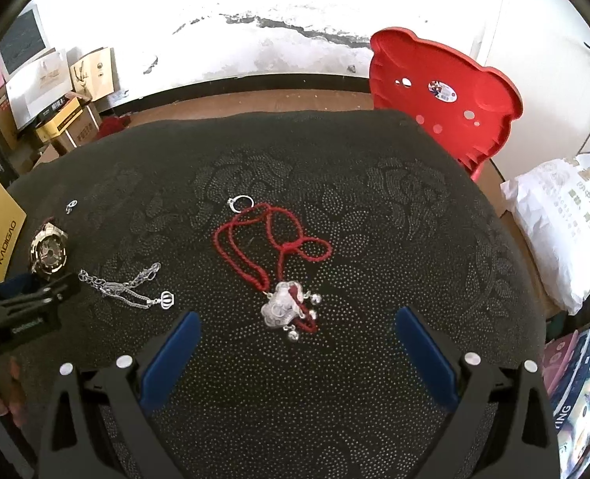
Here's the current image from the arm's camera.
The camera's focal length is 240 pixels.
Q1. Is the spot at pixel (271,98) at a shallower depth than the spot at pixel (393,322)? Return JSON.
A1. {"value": false}

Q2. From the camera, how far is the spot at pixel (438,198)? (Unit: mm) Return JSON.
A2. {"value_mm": 205}

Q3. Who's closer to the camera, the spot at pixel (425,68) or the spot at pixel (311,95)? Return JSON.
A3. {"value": "spot at pixel (425,68)"}

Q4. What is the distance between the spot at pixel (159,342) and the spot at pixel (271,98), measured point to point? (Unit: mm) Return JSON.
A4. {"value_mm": 1373}

